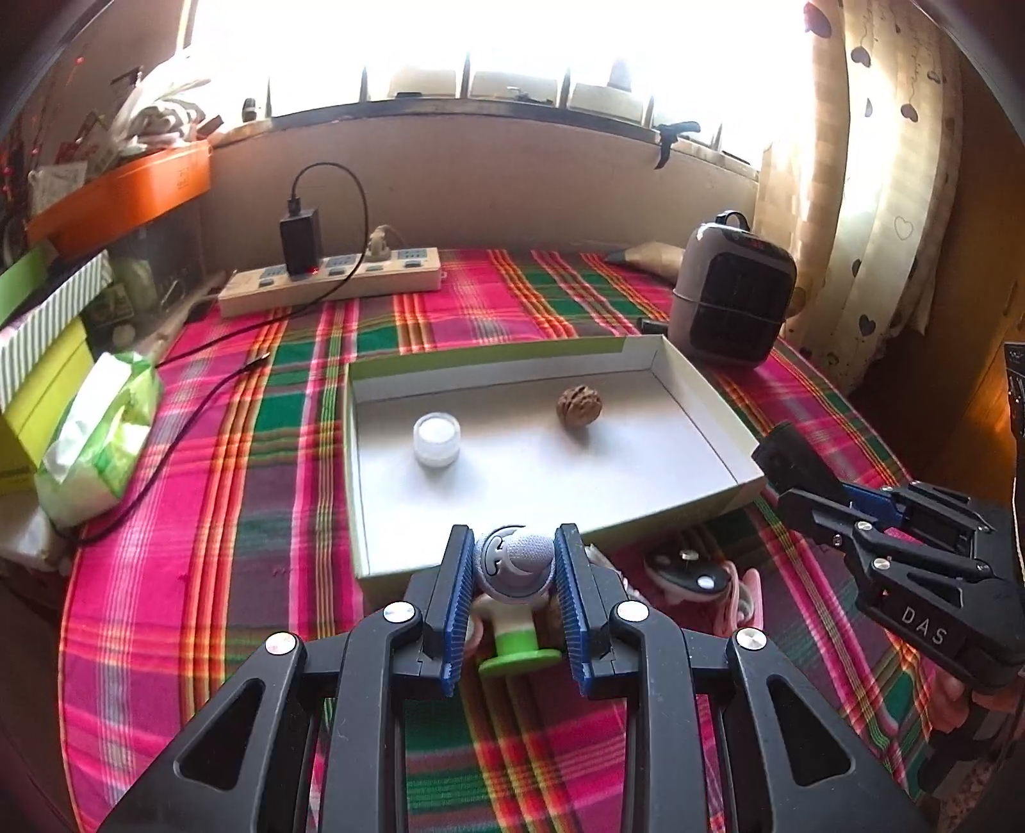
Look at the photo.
If the walnut rolls and bumps the power strip, does the power strip get pushed left or right as the camera sees it?
=> Left.
Which word wrongly describes where the walnut is relative to the power strip, left or right?
=> Left.
Scanning the photo from top to bottom, which of the power strip or the walnut would you reach first?
=> The power strip.
If the power strip and the walnut swapped places, would the power strip look smaller to the camera afterward?
=> No.
Moving straight from the camera at a steady speed, which of the power strip or the walnut would be reached sooner?
=> The walnut.
